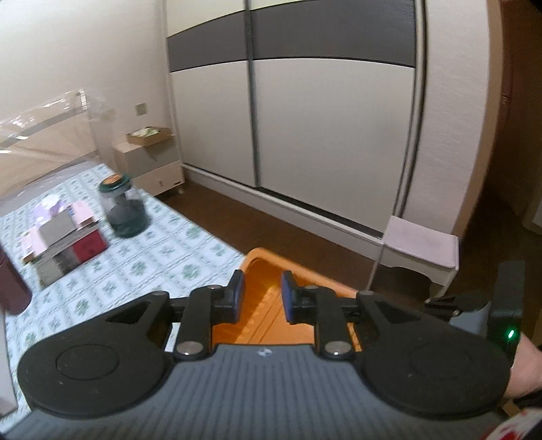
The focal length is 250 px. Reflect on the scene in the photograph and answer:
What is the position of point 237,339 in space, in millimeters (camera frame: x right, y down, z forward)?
(-40, 196, 357)

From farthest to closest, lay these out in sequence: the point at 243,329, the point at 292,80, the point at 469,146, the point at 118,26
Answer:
the point at 118,26 > the point at 292,80 > the point at 469,146 > the point at 243,329

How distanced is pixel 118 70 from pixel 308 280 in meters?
1.893

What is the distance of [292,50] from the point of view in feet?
3.293

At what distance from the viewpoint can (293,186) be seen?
141.2 centimetres

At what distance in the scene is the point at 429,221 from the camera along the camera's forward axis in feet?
3.109

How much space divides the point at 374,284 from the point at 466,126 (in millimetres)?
797

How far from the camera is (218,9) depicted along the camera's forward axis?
1101 millimetres

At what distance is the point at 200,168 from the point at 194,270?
1.538 metres

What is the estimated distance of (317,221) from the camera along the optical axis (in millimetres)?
1334

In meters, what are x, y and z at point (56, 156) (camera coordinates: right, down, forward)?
(-1.324, -0.370, 1.182)

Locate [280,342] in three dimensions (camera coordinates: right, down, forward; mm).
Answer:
(24, 188, 335)

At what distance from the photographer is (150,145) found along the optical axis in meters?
1.496

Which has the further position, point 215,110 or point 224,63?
point 215,110

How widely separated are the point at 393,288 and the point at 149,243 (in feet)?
3.382

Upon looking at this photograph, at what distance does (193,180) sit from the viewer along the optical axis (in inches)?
79.17

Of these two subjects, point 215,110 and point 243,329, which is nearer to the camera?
point 243,329

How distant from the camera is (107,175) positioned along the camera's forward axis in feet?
3.393

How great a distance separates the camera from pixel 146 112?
5.586ft

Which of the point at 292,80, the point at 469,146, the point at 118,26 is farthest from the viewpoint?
the point at 118,26

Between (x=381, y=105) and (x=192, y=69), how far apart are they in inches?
49.23

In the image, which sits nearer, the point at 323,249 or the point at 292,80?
the point at 292,80

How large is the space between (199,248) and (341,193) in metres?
0.864
